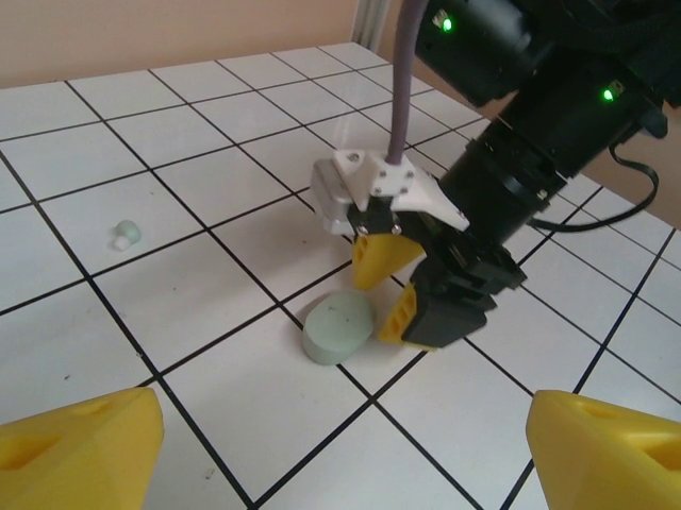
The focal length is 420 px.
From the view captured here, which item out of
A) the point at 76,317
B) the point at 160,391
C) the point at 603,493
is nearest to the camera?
the point at 603,493

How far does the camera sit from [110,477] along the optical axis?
7.5 centimetres

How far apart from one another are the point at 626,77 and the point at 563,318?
242 millimetres

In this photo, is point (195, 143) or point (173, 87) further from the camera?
point (173, 87)

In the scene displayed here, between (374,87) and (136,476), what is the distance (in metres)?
0.653

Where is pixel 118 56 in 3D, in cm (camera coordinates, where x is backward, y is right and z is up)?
(-52.2, -27.6, 25.2)

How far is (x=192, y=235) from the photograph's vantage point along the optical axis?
35.7 cm

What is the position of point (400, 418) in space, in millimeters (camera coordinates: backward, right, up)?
(-281, 42, -108)

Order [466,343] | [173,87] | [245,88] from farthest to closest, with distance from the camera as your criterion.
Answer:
[245,88] → [173,87] → [466,343]

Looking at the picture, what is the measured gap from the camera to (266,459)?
246 millimetres

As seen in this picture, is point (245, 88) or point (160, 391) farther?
point (245, 88)

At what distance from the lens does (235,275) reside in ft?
1.106

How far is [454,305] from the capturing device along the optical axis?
0.819ft

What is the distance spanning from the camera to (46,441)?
69mm

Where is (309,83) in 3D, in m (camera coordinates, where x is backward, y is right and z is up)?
(-0.614, -0.043, 0.255)

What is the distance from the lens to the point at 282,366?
290 millimetres

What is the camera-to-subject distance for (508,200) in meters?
0.232

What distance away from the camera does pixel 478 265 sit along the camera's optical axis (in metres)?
0.218

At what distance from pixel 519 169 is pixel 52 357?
300 millimetres

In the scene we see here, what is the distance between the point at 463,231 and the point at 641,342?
0.264 meters

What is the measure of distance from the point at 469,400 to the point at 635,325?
8.29 inches

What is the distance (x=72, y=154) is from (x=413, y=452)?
0.398m
